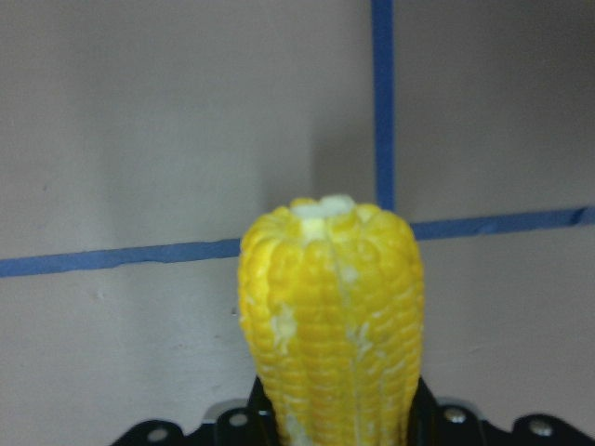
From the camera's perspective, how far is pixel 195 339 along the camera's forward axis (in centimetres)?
23.9

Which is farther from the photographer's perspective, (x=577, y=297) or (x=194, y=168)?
(x=577, y=297)

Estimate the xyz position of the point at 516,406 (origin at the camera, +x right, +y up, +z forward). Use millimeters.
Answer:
(129, -108, 256)

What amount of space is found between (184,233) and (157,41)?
9.3cm

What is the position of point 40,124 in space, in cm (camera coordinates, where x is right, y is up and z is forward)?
(-12.5, 4.8, 20.8)

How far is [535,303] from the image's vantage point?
0.239 m

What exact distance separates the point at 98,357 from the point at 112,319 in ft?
0.083

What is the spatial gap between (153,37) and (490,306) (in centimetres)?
22.1

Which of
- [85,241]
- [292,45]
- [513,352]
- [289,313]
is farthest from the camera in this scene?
[513,352]

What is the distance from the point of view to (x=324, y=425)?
0.374ft

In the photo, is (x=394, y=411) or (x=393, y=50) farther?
(x=393, y=50)

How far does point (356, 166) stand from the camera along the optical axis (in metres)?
0.217

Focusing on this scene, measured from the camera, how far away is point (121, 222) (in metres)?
0.221

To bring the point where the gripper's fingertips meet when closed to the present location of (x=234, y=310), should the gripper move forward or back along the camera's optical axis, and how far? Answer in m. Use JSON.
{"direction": "forward", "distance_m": 0.075}

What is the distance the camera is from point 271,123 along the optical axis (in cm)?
21.1

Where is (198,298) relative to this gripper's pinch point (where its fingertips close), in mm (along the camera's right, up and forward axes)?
(-67, 18, 72)

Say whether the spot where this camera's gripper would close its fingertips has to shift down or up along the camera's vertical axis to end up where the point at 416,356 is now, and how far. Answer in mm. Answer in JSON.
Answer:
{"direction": "up", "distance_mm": 21}

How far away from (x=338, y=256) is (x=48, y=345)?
0.668 feet

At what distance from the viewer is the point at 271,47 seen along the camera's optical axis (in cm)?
20.2

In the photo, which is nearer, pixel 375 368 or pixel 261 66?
pixel 375 368

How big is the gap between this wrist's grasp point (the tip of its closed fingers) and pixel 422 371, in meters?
0.107

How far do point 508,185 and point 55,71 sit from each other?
0.229 m

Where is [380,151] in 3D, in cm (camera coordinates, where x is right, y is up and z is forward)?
(4.0, 3.7, 21.6)

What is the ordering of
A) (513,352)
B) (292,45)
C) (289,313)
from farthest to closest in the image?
(513,352)
(292,45)
(289,313)

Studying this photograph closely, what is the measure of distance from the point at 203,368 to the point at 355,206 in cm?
16.6

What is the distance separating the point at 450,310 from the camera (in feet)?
0.784

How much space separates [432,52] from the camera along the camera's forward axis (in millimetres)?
204
